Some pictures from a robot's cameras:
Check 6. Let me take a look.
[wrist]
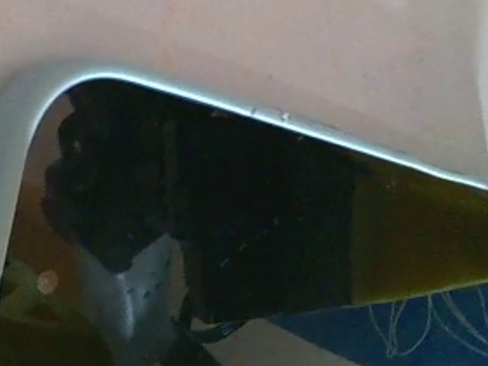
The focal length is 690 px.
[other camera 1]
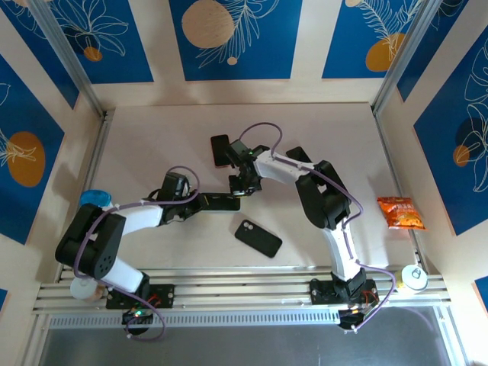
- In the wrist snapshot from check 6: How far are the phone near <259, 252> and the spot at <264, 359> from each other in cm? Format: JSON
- {"answer_cm": 1.9}
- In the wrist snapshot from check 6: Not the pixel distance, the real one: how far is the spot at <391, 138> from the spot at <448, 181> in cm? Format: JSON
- {"answer_cm": 1.5}
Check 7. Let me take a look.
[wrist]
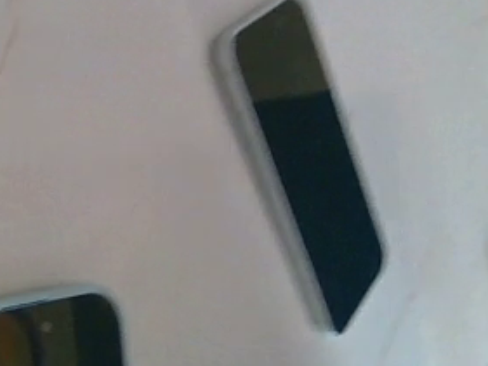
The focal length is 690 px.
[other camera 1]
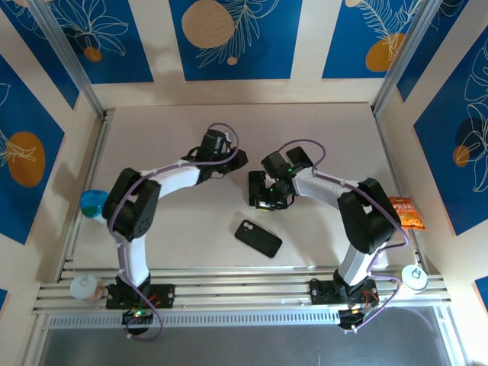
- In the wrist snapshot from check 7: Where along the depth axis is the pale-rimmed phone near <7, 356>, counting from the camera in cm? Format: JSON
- {"answer_cm": 17.9}
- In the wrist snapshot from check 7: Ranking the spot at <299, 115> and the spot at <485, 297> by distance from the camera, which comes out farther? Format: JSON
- {"answer": "spot at <485, 297>"}
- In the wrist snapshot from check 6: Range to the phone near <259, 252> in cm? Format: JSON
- {"answer_cm": 11.7}
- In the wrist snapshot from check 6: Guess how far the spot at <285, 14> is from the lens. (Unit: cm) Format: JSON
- {"answer_cm": 12.5}
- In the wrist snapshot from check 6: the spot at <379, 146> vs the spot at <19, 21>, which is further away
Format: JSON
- {"answer": "spot at <379, 146>"}
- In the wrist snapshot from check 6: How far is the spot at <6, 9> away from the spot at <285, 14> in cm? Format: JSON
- {"answer_cm": 5.6}
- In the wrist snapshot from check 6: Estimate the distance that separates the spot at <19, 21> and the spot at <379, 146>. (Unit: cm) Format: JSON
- {"answer_cm": 7.5}
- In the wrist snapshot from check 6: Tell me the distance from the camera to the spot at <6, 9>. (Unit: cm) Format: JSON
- {"answer_cm": 8.6}
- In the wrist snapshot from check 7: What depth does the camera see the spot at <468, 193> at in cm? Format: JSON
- {"answer_cm": 49.8}
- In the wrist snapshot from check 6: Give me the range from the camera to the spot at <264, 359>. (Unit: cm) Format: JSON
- {"answer_cm": 12.1}
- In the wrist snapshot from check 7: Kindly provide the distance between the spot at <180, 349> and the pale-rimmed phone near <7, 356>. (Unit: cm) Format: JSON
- {"answer_cm": 7.8}
